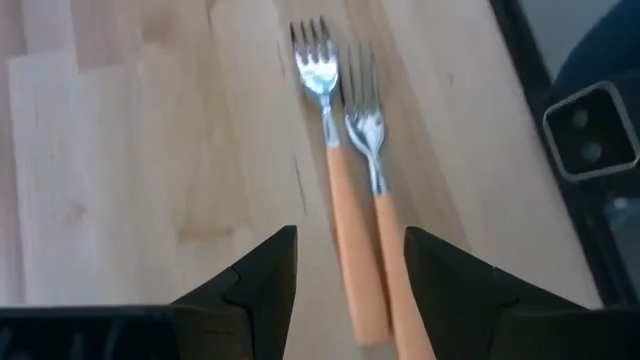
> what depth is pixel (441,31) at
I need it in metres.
Roughly 0.211 m.
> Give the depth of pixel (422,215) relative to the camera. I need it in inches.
Roughly 7.5 in.
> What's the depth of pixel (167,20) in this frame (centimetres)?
Roughly 21.3 cm.
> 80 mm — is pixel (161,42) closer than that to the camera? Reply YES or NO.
NO.
